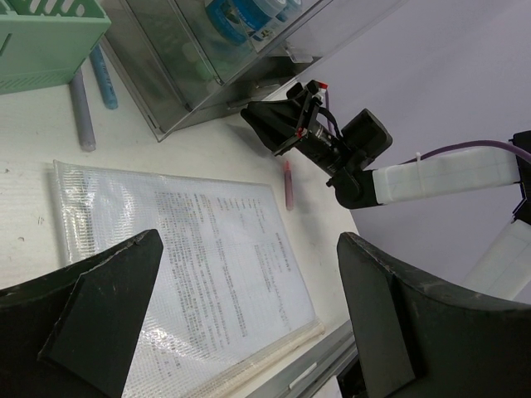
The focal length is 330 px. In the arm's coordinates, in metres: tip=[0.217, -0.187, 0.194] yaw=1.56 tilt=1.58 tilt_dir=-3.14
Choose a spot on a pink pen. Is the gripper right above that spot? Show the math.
Pink pen: at (288, 184)
Spot straight below the gripper: (71, 324)
Error right in the picture ≈ 0.259 m
Error up in the picture ≈ 0.315 m
Picture right, in the arm's axes = (cos(yaw), sin(yaw)) = (cos(1.56), sin(1.56)) = (0.011, 1.000)
Picture up, in the arm's axes = (-sin(yaw), cos(yaw)) = (-1.000, 0.011)
Move = error right * picture right + error up * picture up = 0.259 * (0.011, 1.000) + 0.315 * (-1.000, 0.011) = (-0.312, 0.262) m
New position = tip + move = (0.217, -0.187) + (-0.312, 0.262) = (-0.095, 0.075) m
Distance to move = sqrt((-0.312)^2 + 0.262^2) = 0.407 m
Lined up (within 0.02 m)? 0.407 >= 0.02, so no
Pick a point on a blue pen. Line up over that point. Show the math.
Blue pen: at (102, 76)
Spot straight below the gripper: (71, 324)
Error right in the picture ≈ -0.069 m (measured parallel to the ground, though from here the point appears right of the landing spot)
Error up in the picture ≈ 0.243 m
Picture right, in the arm's axes = (cos(yaw), sin(yaw)) = (cos(1.56), sin(1.56)) = (0.011, 1.000)
Picture up, in the arm's axes = (-sin(yaw), cos(yaw)) = (-1.000, 0.011)
Move = error right * picture right + error up * picture up = -0.069 * (0.011, 1.000) + 0.243 * (-1.000, 0.011) = (-0.244, -0.066) m
New position = tip + move = (0.217, -0.187) + (-0.244, -0.066) = (-0.027, -0.253) m
Distance to move = sqrt((-0.244)^2 + (-0.066)^2) = 0.253 m
Lined up before moving (within 0.02 m)? 0.253 >= 0.02, so no
